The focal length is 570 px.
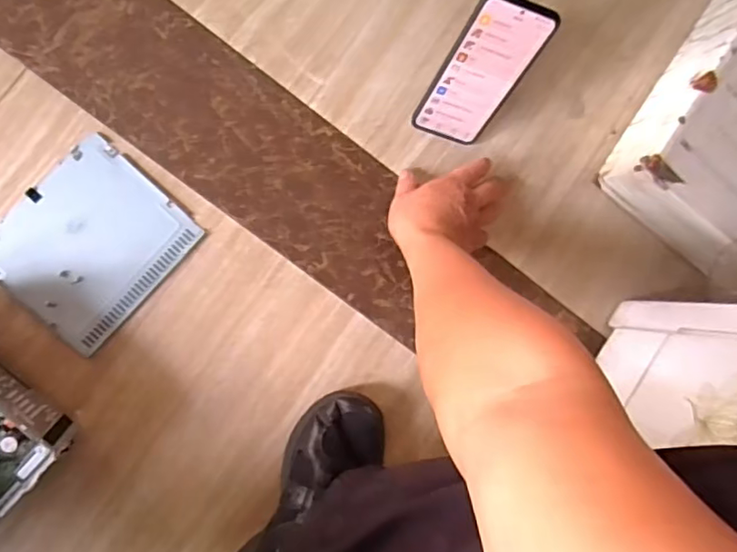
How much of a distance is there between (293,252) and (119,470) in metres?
0.292

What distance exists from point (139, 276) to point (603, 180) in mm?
545

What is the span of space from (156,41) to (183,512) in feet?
1.648

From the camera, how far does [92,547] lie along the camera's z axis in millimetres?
552

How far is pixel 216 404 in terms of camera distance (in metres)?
0.589

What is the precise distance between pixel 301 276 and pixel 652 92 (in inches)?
19.10

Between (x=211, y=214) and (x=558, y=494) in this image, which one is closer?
(x=558, y=494)

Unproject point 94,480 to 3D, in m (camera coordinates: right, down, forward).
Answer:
(-0.282, 0.211, 0.556)

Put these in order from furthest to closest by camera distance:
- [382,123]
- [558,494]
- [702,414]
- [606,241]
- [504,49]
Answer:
[606,241]
[382,123]
[504,49]
[702,414]
[558,494]

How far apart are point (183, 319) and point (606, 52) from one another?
1.958ft

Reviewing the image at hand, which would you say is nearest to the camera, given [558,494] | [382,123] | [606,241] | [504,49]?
[558,494]

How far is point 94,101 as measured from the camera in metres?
0.568

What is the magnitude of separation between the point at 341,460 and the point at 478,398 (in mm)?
273

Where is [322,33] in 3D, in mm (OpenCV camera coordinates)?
(-53, -274, 637)

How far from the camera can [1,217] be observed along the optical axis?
1.762 ft

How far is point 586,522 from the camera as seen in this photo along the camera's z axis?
22.6cm

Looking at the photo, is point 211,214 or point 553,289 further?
point 553,289

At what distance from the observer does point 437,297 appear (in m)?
0.432

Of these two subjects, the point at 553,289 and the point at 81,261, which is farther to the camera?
the point at 553,289

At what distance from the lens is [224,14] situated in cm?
60.7

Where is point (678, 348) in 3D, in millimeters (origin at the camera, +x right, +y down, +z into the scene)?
(296, 69, 595)

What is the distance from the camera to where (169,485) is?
57.5 centimetres

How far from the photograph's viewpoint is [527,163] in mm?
705
